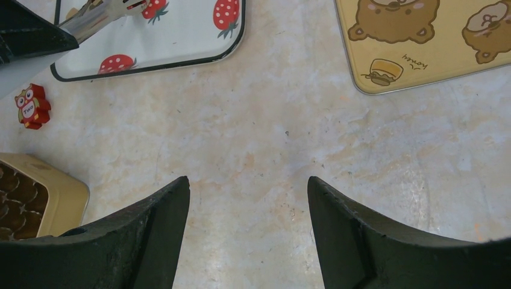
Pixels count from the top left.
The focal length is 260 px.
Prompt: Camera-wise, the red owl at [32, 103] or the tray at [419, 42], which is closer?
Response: tray

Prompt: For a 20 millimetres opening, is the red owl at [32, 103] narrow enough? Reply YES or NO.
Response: NO

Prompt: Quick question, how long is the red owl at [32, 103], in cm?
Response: 7.5

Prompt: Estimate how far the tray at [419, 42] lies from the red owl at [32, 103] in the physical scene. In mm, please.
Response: 576

